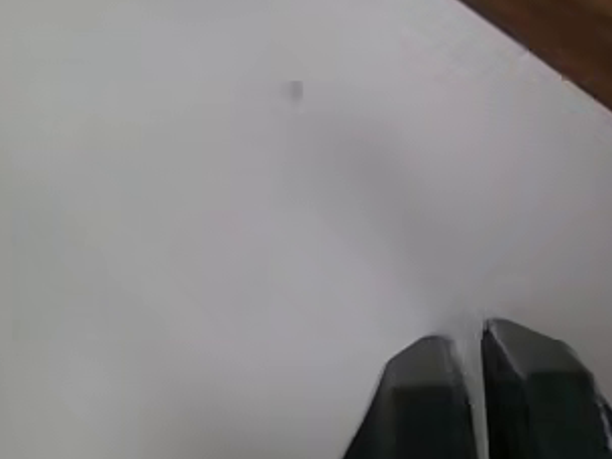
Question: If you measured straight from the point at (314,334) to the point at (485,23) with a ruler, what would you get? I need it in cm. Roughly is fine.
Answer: 6 cm

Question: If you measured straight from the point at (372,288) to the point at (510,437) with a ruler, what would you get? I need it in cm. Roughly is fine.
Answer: 5 cm

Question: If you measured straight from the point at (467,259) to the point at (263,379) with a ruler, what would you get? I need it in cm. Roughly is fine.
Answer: 4 cm

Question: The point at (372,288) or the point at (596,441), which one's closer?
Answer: The point at (596,441)

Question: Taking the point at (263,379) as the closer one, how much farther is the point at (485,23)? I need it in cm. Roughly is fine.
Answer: 2 cm

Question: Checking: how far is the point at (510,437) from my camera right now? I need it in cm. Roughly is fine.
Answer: 7 cm

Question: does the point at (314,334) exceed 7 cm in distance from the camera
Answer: Yes

